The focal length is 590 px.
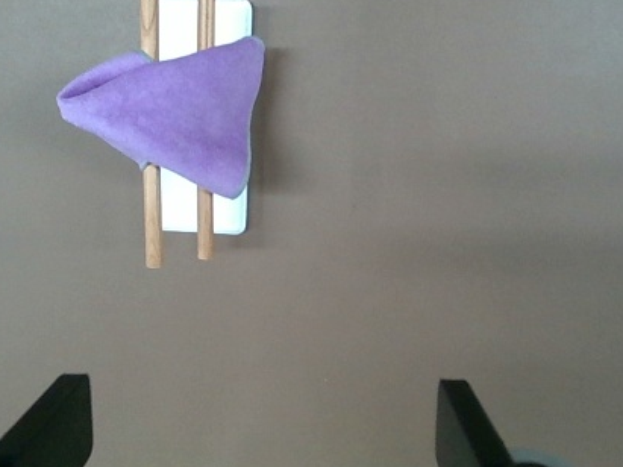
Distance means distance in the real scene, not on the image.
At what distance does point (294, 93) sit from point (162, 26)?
0.148 m

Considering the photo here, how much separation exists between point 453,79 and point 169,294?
37.8 cm

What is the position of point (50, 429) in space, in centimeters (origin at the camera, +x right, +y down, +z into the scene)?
(-5.6, 4.2, 12.9)

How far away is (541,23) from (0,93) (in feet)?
1.825

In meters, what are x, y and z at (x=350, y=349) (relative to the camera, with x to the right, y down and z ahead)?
(0.043, 0.126, 0.657)

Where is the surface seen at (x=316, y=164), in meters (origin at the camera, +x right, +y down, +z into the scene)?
(0.005, -0.072, 0.608)

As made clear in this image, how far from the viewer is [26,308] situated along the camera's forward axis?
25.79 inches

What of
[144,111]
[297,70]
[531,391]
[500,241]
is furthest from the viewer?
[531,391]

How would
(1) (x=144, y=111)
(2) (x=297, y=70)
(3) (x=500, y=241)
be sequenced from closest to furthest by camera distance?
(1) (x=144, y=111), (2) (x=297, y=70), (3) (x=500, y=241)

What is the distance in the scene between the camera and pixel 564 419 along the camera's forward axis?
67.0cm

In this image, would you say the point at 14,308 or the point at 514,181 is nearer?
the point at 514,181

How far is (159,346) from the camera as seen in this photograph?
66.3 centimetres

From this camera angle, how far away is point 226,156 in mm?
492

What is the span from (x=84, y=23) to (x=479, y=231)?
46.1 cm

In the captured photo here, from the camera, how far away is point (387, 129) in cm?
59.6

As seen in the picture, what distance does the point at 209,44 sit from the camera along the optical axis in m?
0.483

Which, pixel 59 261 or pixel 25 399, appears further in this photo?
pixel 25 399

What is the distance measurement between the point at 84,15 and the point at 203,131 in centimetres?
22.1

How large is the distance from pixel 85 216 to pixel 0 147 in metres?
0.114

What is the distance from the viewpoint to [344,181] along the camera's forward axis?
2.006ft

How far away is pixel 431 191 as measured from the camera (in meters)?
0.612

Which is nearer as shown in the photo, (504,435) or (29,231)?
(29,231)

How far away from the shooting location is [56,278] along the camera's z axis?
0.646 m
